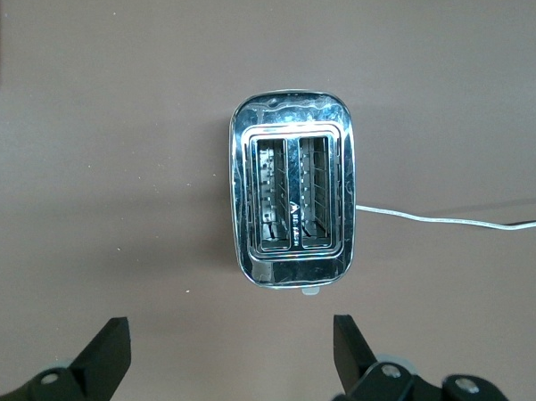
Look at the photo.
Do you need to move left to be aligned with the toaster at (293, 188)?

no

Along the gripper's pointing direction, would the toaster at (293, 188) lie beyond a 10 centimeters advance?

yes

